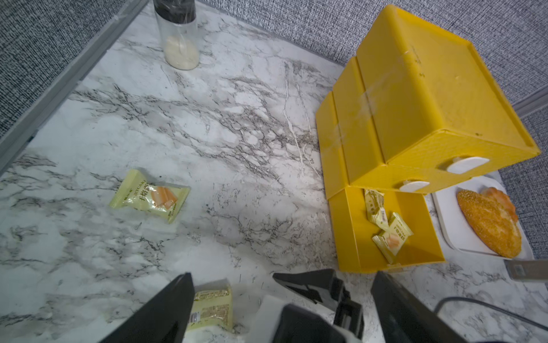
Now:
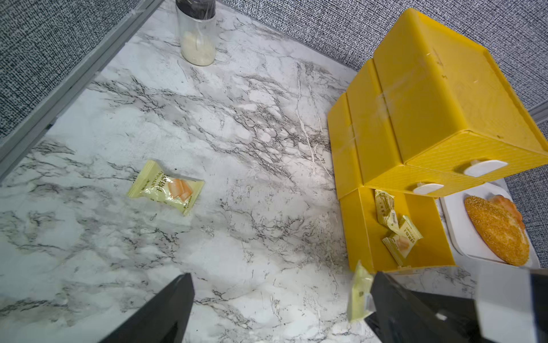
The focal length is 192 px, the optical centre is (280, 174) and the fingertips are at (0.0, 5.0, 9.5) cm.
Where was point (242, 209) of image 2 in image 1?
[229, 214]
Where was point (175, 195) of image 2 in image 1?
[159, 203]
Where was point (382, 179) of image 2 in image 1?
[368, 179]
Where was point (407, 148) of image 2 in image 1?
[389, 147]
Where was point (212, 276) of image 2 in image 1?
[198, 283]
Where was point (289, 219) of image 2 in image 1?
[277, 221]
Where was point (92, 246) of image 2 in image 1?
[76, 258]
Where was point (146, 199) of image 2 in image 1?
[130, 209]
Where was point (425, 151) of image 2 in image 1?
[405, 151]
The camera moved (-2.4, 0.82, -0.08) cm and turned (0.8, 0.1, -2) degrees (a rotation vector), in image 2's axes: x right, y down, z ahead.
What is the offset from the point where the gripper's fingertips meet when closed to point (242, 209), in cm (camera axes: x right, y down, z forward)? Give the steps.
Match in image 1: (229, 214)
Lens distortion: small
With the camera's turn undone = (229, 214) rotated by (-0.8, -0.1, 2) degrees = (227, 215)
Disparity in x = 227 − 242 = -15 px
Pixels from centre = 227 − 280 = -53 px
Depth = (focal length × move right − pixels from centre × move ahead) ÷ disparity = (192 × (-2.4) − (-53) × (-0.08)) ÷ (-15) = (-460.8 − 4.24) ÷ (-15) = -465.04 ÷ (-15) = 31.0 cm
Right of the camera ≈ -6.1 cm
Down from the camera ≈ 5.4 cm
From the fingertips = (right, down, depth) − fingertips = (-6.1, 5.4, 31.0) − (0.0, 5.0, 9.5) = (-6.1, 0.4, 21.5) cm
Between the fingers? no
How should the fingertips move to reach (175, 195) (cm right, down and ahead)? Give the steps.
Match in image 1: (159, 203)
Lens distortion: small
With the camera's turn undone = (159, 203) rotated by (-0.8, -0.1, 2) degrees = (157, 202)
Disparity in x = 157 − 175 = -18 px
Pixels from centre = 157 − 280 = -123 px
Depth = (focal length × move right − pixels from centre × move ahead) ÷ disparity = (192 × (-2.4) − (-123) × (-0.08)) ÷ (-18) = (-460.8 − 9.84) ÷ (-18) = -470.64 ÷ (-18) = 26.1 cm
Right of the camera ≈ -14.2 cm
Down from the camera ≈ 2.7 cm
From the fingertips = (right, down, depth) − fingertips = (-14.2, 2.7, 26.1) − (0.0, 5.0, 9.5) = (-14.2, -2.3, 16.6) cm
Between the fingers? no
